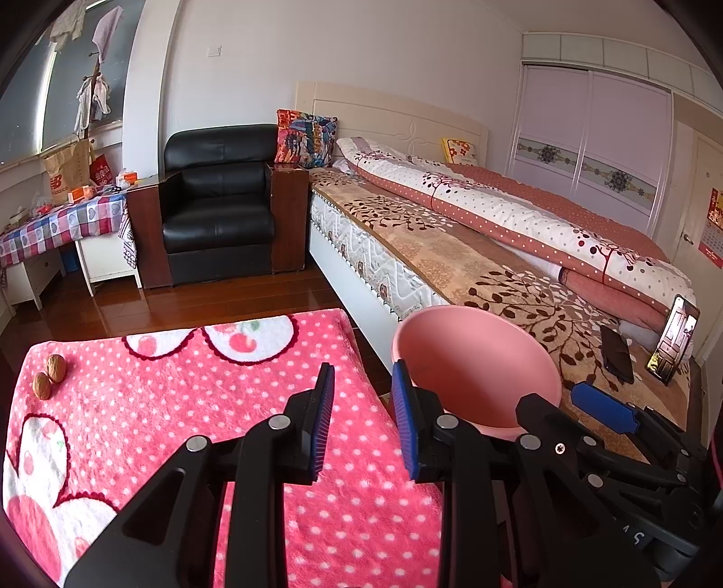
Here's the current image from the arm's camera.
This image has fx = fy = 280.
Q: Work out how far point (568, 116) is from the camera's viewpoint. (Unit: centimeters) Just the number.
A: 164.9
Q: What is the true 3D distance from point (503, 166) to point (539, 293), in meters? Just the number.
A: 2.641
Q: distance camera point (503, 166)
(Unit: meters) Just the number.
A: 2.423
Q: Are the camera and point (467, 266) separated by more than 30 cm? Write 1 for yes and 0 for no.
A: 1
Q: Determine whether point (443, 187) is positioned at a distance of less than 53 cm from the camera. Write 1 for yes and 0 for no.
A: 0
